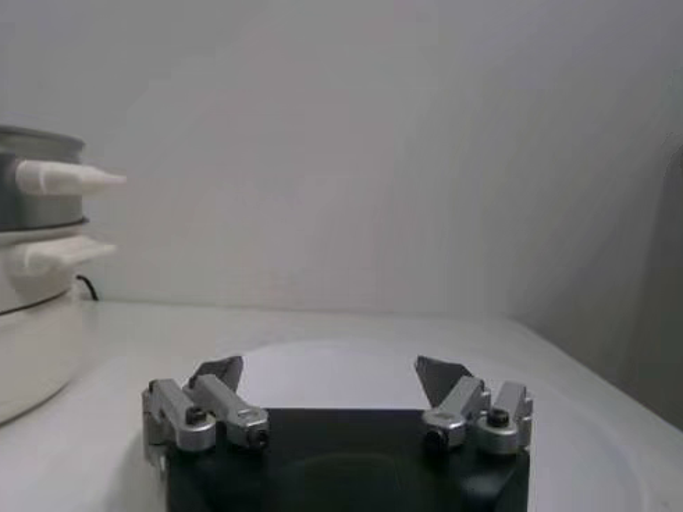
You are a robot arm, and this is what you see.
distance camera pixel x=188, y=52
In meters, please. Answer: Close to 0.642 meters.
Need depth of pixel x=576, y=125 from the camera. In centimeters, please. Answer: It's roughly 70.1 centimeters from the lens.
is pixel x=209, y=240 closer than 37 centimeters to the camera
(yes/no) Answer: No
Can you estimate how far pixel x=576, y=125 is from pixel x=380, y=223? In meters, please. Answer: approx 0.324 meters
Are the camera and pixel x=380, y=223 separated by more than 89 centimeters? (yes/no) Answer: No
